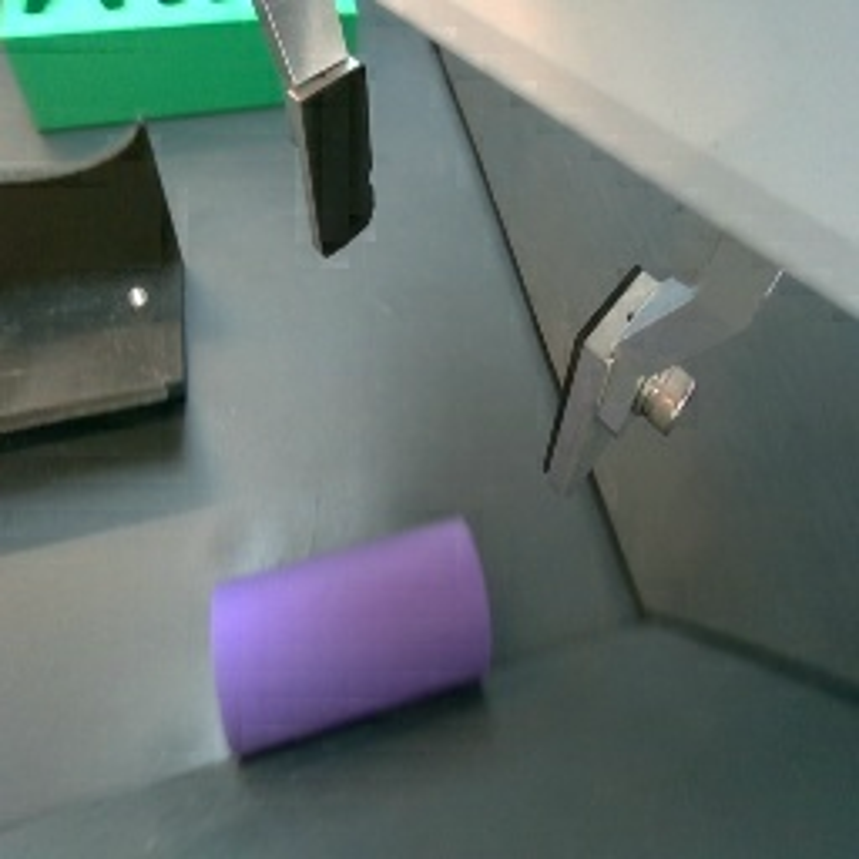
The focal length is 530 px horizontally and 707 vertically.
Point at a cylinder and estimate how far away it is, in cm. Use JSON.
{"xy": [313, 645], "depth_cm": 18.5}
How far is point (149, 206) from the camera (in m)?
0.287
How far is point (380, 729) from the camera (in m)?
0.204
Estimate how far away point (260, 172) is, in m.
0.365
